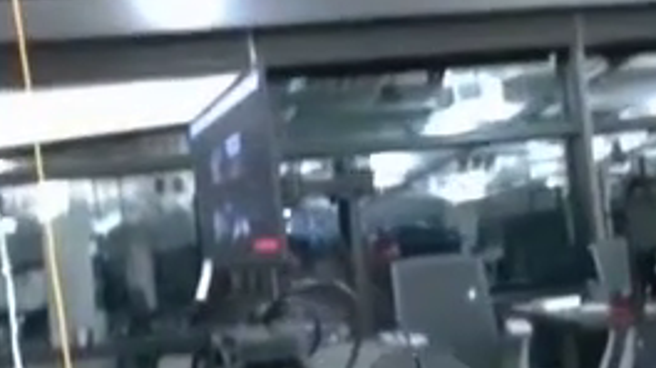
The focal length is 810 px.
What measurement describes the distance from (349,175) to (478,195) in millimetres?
631

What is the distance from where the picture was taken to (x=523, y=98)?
3905 millimetres

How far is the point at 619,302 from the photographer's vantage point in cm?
284.4

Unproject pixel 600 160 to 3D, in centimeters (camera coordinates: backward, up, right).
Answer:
(-387.3, 10.9, 131.3)

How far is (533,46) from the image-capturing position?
3.88 meters

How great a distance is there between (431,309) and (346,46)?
1.28 meters

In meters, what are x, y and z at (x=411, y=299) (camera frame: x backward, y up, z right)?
(-3.678, -0.536, 0.385)

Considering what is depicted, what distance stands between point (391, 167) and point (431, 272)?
54.4 cm

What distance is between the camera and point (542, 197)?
3.88 m

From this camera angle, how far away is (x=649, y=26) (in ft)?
12.67

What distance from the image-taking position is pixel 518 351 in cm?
371.8

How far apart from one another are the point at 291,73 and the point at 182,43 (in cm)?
52.2

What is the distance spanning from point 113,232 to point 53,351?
1.992 feet

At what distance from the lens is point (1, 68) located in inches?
146.66

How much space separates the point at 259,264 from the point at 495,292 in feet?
8.66

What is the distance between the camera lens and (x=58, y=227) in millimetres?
3692

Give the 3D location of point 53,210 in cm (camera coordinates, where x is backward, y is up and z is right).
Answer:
(-369.5, -12.4, -125.5)

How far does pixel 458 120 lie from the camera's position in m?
3.90
